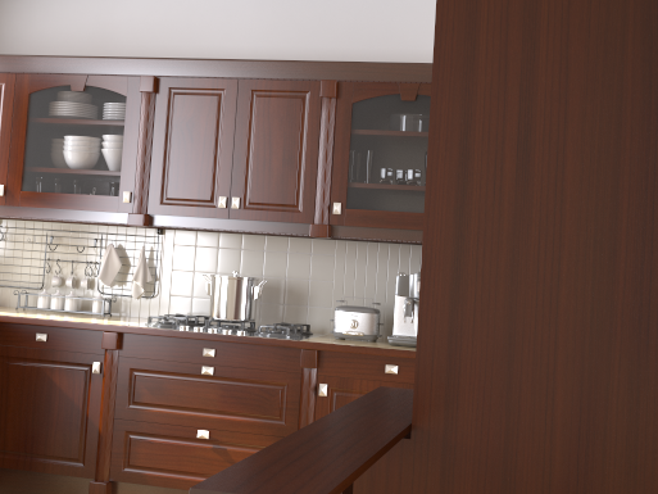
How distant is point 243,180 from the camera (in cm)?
502

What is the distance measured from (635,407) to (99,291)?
3.61 meters

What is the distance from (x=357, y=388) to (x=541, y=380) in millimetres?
2272

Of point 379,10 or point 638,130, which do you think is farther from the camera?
point 379,10

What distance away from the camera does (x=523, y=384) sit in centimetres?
255

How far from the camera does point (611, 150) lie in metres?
2.52

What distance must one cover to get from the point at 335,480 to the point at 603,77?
1.17 meters

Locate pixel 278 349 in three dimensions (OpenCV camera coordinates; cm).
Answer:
(-21, 43, 484)

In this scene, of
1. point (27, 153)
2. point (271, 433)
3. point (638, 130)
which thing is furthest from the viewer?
point (27, 153)

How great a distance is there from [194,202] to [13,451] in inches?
54.3

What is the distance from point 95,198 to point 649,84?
3.20 metres

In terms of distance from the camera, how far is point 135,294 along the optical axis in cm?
552

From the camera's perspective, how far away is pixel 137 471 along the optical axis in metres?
4.97

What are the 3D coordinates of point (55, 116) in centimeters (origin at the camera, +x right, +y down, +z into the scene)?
(-128, -61, 523)

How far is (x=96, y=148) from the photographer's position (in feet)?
17.0

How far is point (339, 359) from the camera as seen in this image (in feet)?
15.7

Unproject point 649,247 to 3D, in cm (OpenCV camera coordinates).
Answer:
(70, 0, 250)

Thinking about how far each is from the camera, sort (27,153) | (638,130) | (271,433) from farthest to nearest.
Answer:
(27,153) > (271,433) > (638,130)

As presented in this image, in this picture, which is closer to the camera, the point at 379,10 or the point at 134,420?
the point at 134,420

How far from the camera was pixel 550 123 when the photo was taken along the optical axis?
2552mm

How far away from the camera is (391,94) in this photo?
4886 mm

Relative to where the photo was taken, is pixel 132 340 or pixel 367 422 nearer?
pixel 367 422

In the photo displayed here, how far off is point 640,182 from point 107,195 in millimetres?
3157
